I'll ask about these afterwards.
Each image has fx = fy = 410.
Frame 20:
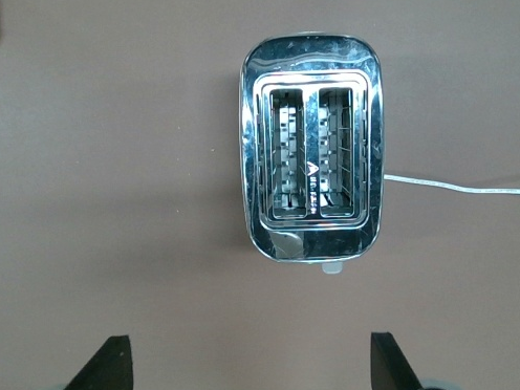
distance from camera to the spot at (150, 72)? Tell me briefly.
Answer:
0.603 m.
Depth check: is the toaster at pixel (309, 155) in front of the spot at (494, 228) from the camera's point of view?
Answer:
yes
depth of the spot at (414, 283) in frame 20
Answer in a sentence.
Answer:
Its depth is about 0.636 m.
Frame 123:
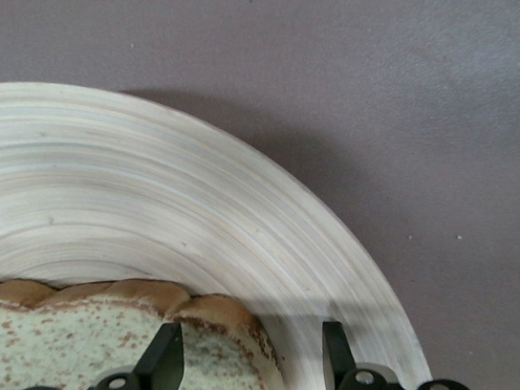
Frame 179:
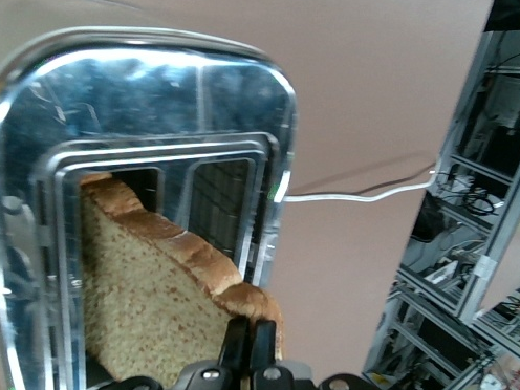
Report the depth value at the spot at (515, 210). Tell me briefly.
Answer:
Approximately 1.159 m.
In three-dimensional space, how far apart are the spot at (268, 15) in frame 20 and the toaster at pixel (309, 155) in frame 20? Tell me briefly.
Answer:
Straight line: 0.259 m.
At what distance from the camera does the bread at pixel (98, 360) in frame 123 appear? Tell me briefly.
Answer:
Approximately 0.165 m.
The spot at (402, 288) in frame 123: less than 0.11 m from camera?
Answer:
no
